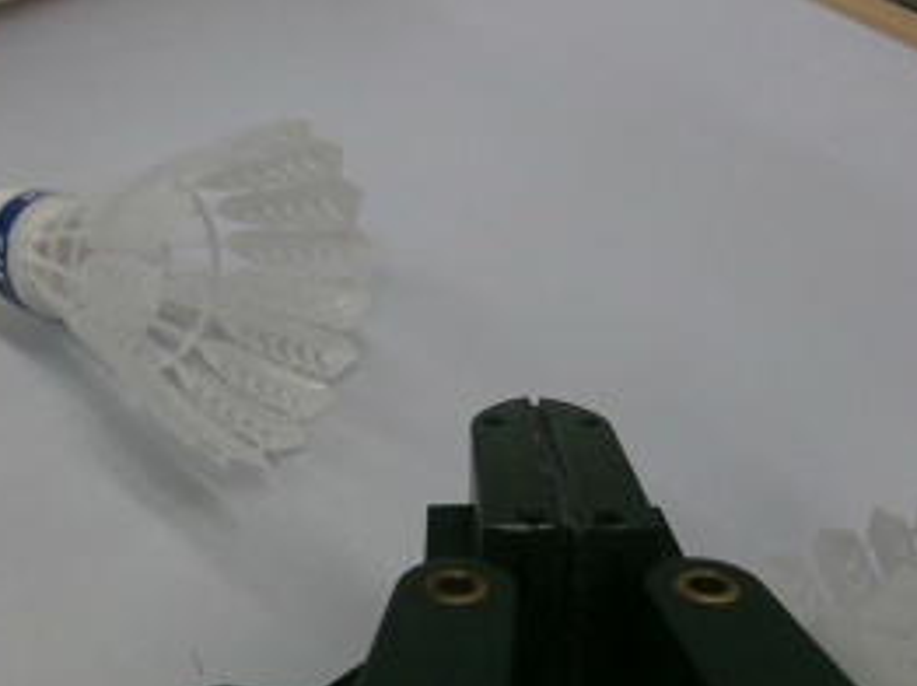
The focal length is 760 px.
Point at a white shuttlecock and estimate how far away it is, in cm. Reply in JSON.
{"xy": [236, 274], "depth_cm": 17.2}
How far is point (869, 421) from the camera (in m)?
0.19
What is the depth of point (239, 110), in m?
0.22
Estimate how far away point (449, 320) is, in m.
0.19
